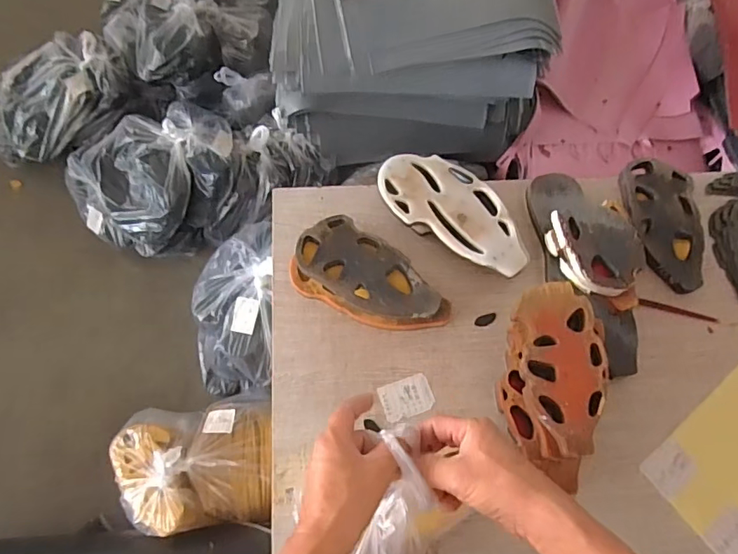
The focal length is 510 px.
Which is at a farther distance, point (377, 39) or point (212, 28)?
point (212, 28)

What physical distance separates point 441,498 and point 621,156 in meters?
1.466

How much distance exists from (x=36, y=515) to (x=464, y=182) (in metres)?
1.427

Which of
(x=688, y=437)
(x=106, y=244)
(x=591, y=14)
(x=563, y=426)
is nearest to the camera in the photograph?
(x=563, y=426)

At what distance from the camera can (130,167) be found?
1.431 m

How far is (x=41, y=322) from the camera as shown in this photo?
158.8 cm

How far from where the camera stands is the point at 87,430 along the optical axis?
4.758 feet

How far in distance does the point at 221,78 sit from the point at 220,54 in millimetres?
185

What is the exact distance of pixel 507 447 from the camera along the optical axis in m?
0.437

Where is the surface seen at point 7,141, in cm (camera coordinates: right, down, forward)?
(-110.3, -41.3, 155.4)

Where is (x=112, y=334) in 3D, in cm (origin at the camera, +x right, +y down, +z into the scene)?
(-77.7, 17.5, 154.4)

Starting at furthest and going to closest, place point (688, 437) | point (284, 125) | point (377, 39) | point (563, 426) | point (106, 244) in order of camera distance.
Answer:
point (106, 244)
point (284, 125)
point (377, 39)
point (688, 437)
point (563, 426)

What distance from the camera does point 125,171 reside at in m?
1.441

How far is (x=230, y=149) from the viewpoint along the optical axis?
141.9 centimetres

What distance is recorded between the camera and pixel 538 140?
1.581 m

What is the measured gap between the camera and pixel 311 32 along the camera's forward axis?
3.877ft

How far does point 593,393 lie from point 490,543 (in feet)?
0.736

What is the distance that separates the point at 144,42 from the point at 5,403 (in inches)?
44.88

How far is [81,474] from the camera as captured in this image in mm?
1408

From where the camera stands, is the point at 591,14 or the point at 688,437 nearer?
the point at 688,437

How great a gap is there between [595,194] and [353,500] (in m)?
0.633

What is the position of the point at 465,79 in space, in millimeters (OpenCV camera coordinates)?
(238, -486, 1254)

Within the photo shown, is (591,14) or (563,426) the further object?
(591,14)
